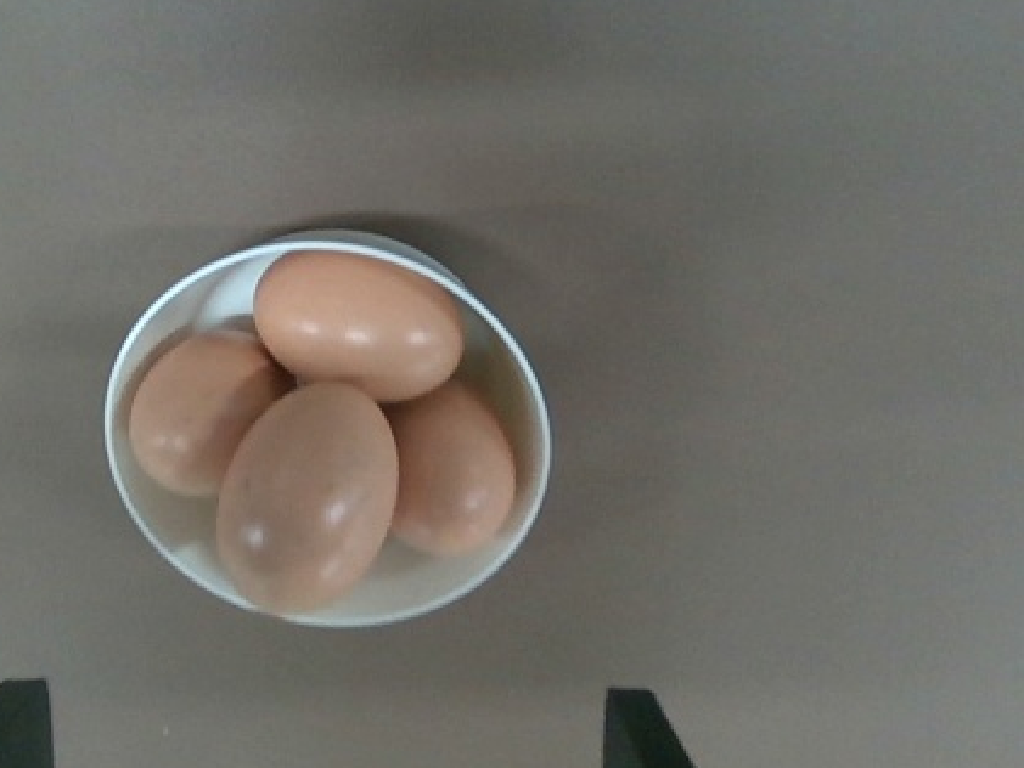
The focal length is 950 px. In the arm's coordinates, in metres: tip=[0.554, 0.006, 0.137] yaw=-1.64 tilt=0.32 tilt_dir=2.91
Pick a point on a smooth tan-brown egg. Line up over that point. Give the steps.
Smooth tan-brown egg: pixel (453, 448)
Spot straight below the gripper: (369, 457)
Gap right in the image: about 0.022 m
Gap up in the image: about -0.002 m
Image right, in the arm's axes = (cos(yaw), sin(yaw)) = (cos(-1.64), sin(-1.64)) = (-0.069, -0.998)
Image up, in the arm's axes = (-sin(yaw), cos(yaw)) = (0.998, -0.069)
Move = gap right * image right + gap up * image up = 0.022 * (-0.069, -0.998) + (-0.002) * (0.998, -0.069) = (-0.004, -0.022) m
New position = tip + move = (0.554, 0.006) + (-0.004, -0.022) = (0.550, -0.016) m
Length of the move = sqrt((-0.004)^2 + (-0.022)^2) = 0.022 m
Already lined up (within 0.02 m)? 0.022 >= 0.02, so no
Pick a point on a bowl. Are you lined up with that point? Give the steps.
Bowl: pixel (404, 586)
Spot straight below the gripper: (369, 457)
Gap right in the image: about 0.009 m
Gap up in the image: about -0.052 m
Image right, in the arm's axes = (cos(yaw), sin(yaw)) = (cos(-1.64), sin(-1.64)) = (-0.069, -0.998)
Image up, in the arm's axes = (-sin(yaw), cos(yaw)) = (0.998, -0.069)
Move = gap right * image right + gap up * image up = 0.009 * (-0.069, -0.998) + (-0.052) * (0.998, -0.069) = (-0.053, -0.005) m
New position = tip + move = (0.554, 0.006) + (-0.053, -0.005) = (0.501, 0.001) m
Length of the move = sqrt((-0.053)^2 + (-0.005)^2) = 0.053 m
Lined up (within 0.02 m)? 0.053 >= 0.02, so no
